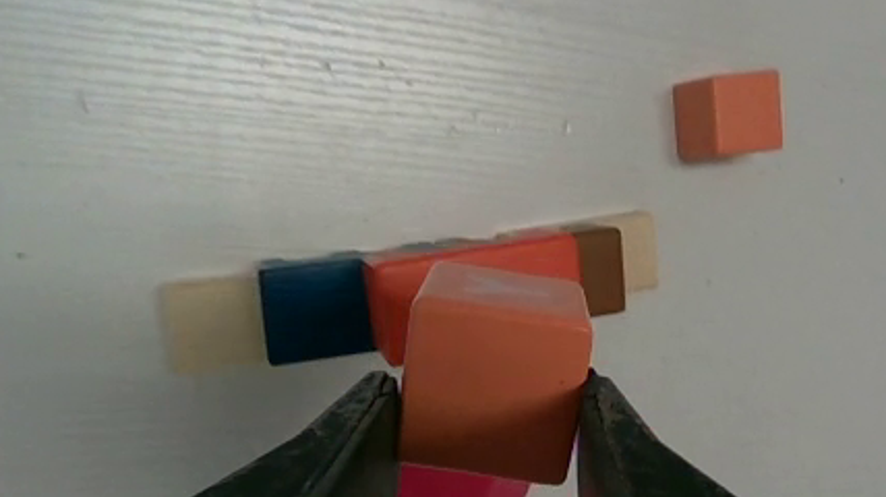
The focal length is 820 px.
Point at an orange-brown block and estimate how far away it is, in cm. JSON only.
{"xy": [545, 253], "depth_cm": 23.7}
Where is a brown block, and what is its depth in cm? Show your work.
Position in the image: (601, 241)
Edges: (594, 226), (613, 311)
Span in the image = √((613 - 594)² + (311 - 226)²) = 87 px
Actual span ≈ 3.0 cm
Depth = focal length · actual span / span in the image = 820 · 3.0 / 87 = 28.3 cm
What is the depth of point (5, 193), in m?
0.256
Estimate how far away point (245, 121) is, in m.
0.276
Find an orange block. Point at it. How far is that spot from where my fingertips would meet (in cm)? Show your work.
Where the fingertips would meet: at (489, 393), depth ≈ 14.9 cm
Orange block: at (499, 340), depth ≈ 13.5 cm
Ahead = object depth - fingertip depth = 13.5 - 14.9 = -1.4 cm
Right of the fingertips ≈ 0.2 cm
Down from the fingertips ≈ -1.0 cm
Total distance = √(ahead² + right² + down²) = √((-1.4)² + 0.2² + (-1.0)²) = 1.7 cm
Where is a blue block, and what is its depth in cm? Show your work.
Position in the image: (315, 303)
Edges: (307, 262), (321, 356)
Span in the image = √((321 - 307)² + (356 - 262)²) = 95 px
Actual span ≈ 2.9 cm
Depth = focal length · actual span / span in the image = 820 · 2.9 / 95 = 25.0 cm
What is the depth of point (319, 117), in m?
0.283
